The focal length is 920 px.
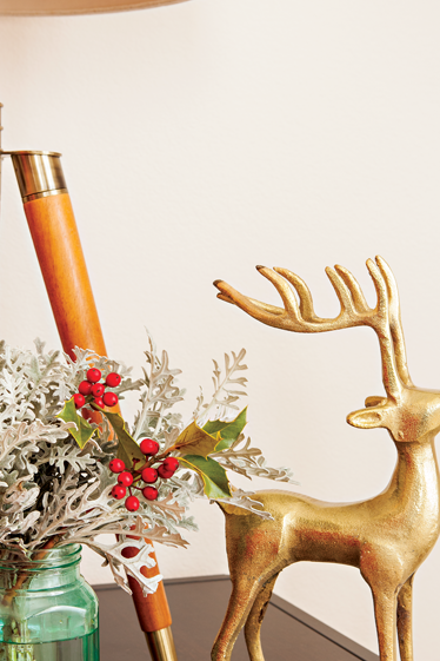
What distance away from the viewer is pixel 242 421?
2.00 feet

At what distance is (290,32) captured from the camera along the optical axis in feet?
4.00

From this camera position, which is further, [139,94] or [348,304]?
[139,94]

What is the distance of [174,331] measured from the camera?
1.18m

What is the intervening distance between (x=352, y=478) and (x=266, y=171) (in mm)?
427

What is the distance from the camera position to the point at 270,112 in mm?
1211

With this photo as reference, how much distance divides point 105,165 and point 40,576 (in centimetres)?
66

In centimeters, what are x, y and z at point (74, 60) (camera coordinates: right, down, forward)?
(-18, -33, 114)

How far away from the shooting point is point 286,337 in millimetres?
1221

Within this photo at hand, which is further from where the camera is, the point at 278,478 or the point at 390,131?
the point at 390,131

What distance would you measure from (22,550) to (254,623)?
23 cm

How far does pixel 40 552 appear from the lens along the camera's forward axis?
1.92 ft

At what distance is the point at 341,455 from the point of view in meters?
1.25

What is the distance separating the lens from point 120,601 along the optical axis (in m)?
1.05

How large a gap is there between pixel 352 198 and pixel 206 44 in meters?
0.28

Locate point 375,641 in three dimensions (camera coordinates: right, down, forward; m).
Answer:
(0.22, 0.43, 1.27)

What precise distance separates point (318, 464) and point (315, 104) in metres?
0.48

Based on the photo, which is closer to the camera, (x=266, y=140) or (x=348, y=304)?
(x=348, y=304)

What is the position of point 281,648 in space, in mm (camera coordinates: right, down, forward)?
(61, 311, 893)

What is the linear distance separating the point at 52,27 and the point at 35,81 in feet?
0.23

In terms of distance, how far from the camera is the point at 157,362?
63 cm
